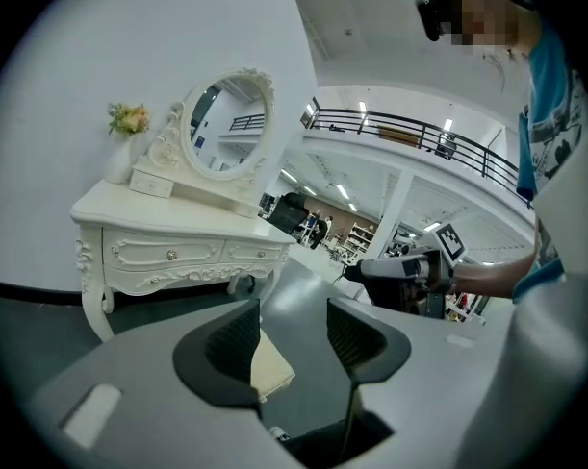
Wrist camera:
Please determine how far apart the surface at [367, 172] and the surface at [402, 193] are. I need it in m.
Approx. 1.445 metres

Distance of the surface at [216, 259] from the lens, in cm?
Approx. 53.0 centimetres

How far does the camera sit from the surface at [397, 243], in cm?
Approx. 219.5 centimetres

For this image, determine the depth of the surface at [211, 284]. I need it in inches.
Approx. 43.4 inches

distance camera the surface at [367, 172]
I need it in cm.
Approx. 318.9 centimetres

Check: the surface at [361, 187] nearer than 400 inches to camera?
Yes

